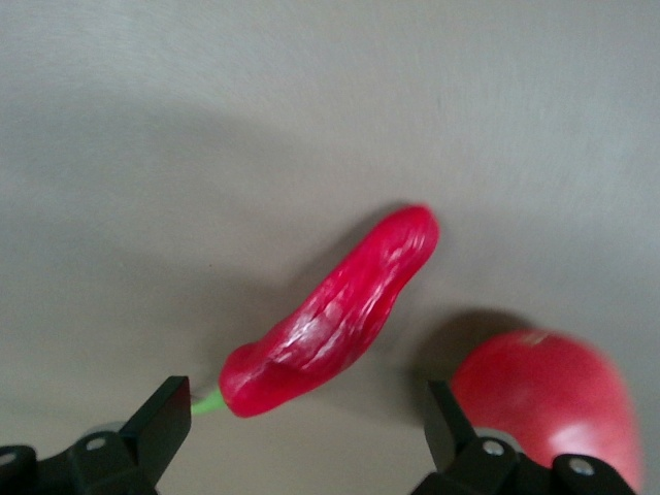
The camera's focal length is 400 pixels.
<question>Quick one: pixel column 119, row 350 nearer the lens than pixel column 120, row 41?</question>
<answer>No</answer>
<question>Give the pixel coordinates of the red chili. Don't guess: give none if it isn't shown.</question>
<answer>column 336, row 309</answer>
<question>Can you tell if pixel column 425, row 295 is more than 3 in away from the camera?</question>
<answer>Yes</answer>
